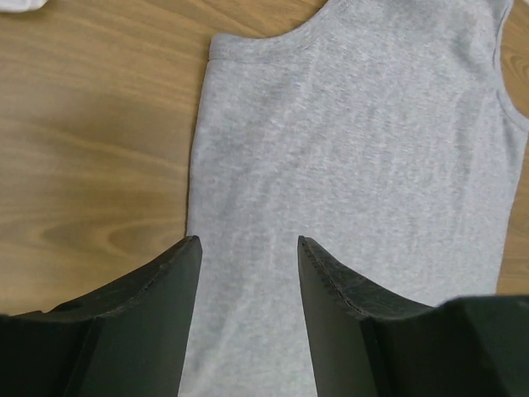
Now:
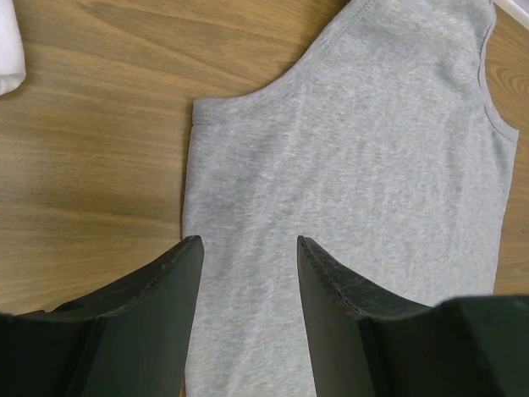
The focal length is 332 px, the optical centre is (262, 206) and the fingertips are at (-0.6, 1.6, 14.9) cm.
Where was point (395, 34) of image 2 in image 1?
out of view
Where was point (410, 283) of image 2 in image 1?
[412, 260]
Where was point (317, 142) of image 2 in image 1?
[328, 99]
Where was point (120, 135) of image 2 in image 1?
[135, 70]
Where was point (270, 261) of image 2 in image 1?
[274, 211]
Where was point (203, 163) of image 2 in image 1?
[216, 98]
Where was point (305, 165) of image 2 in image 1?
[315, 120]
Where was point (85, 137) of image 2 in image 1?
[102, 68]
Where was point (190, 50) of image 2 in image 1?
out of view
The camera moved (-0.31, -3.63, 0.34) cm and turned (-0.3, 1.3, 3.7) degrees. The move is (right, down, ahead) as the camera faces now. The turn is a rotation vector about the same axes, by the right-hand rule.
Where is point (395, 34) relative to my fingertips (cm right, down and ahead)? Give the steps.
Match in image 1: out of view, so can't triangulate
Depth by eye: about 27.8 cm
Right of the camera: about 11.3 cm
Down from the camera: about -14.6 cm
Offset = (right, down, depth) - fingertips = (11.3, -14.6, 27.8) - (-0.6, 1.6, 14.9) = (11.9, -16.2, 12.9) cm
Would the fingertips close on that exact spot? no
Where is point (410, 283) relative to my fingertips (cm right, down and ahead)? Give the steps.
Match in image 1: (412, 260)
Lens distortion: small
Corrected for the turn = (412, 260) rotated by (0.3, -1.3, -3.7) degrees = (406, 248)
Parallax in y = 248 - 283 = -35 px
Pixels from centre = 248 - 206 = 42 px
Depth = (focal length * move down - pixels from centre * move ahead) / parallax = (332 * (-3.63) - 42 * 0.34) / (-35) = (-1205.16 - 14.28) / (-35) = -1219.44 / (-35) = 34.8 cm
Right of the camera = (x - centre x) * depth / focal length = (410 - 262) * 34.8 / 332 = 15.5 cm
Down from the camera = (y - centre y) * depth / focal length = (283 - 206) * 34.8 / 332 = 8.1 cm
Offset = (right, down, depth) - fingertips = (15.5, 8.1, 34.8) - (-0.6, 1.6, 14.9) = (16.1, 6.5, 19.9) cm
Would the fingertips close on that exact spot? no
